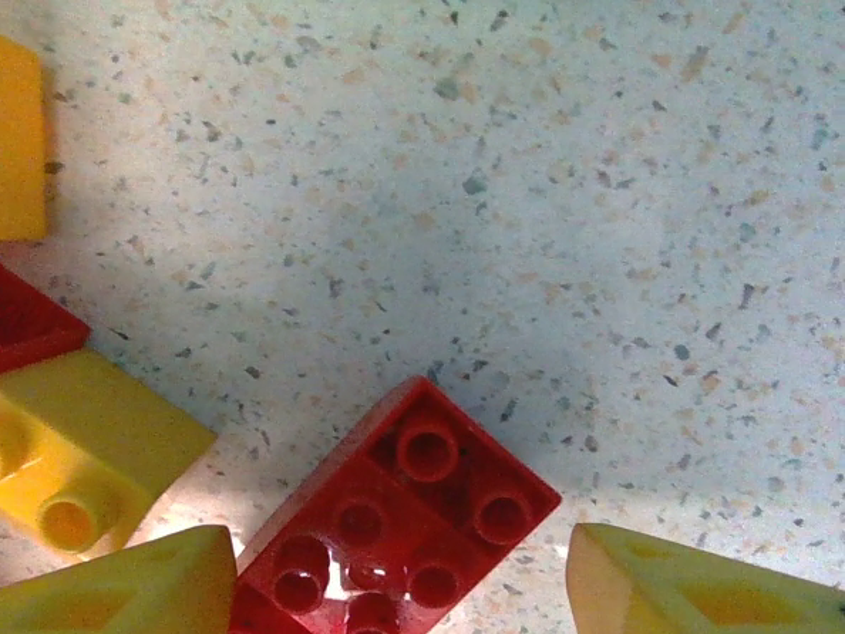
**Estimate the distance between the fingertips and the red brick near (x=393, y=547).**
0.5 cm

